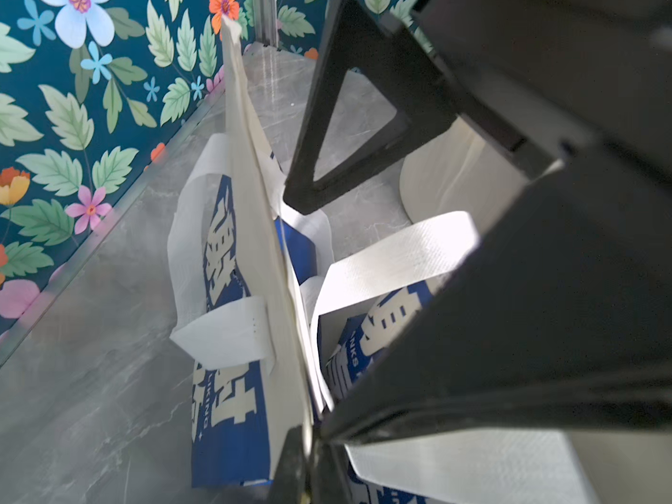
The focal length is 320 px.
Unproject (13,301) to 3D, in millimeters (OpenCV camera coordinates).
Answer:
(-363, 51, 330)

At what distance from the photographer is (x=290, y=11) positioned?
607mm

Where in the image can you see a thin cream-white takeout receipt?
(252, 182)

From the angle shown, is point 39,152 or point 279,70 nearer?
point 39,152

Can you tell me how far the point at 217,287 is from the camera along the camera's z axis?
0.174 meters

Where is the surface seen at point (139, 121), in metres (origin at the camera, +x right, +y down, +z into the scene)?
(-0.272, -0.168, 0.427)

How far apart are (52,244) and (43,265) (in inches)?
0.98

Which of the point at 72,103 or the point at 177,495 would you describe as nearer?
the point at 177,495

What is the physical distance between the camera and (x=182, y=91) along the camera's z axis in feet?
1.596

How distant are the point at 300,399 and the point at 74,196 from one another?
41.9 cm

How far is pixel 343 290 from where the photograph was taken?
0.151m

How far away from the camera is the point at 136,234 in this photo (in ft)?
1.285

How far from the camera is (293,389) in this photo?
10.8cm

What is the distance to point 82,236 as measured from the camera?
388mm

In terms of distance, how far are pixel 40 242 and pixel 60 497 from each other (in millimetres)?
250

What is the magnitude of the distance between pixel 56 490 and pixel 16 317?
0.631ft

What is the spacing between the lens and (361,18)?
0.106 meters

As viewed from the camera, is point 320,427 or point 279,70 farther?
point 279,70
